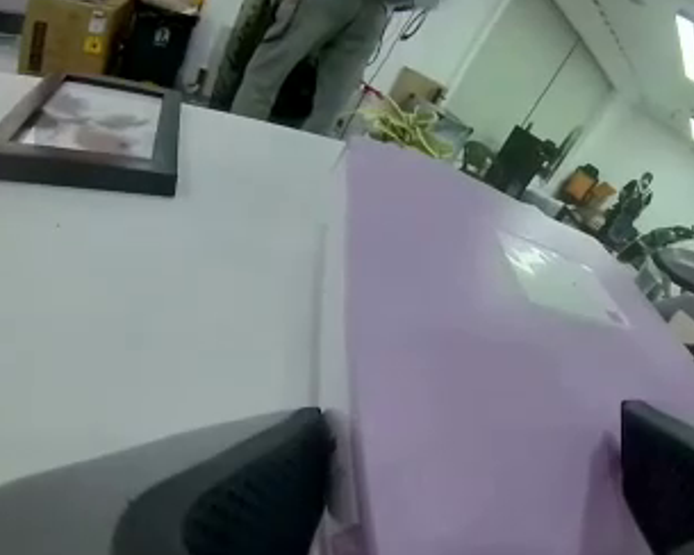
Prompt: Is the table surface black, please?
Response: No, the table surface is white.

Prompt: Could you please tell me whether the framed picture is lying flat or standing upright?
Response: The framed picture is lying flat on the table.

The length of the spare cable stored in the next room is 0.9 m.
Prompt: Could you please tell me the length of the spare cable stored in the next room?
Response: The spare cable is 0.9 m long.

Prompt: Tell me the distance from the viewpoint to point (x=549, y=114). Use feet. Round it.
Response: about 14 ft

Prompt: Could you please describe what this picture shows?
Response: A gripper's dark fingertips are around a flat purple item above a white table, with a dark-framed picture on the table and a cluttered room behind it.

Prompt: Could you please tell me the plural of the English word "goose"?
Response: Geese

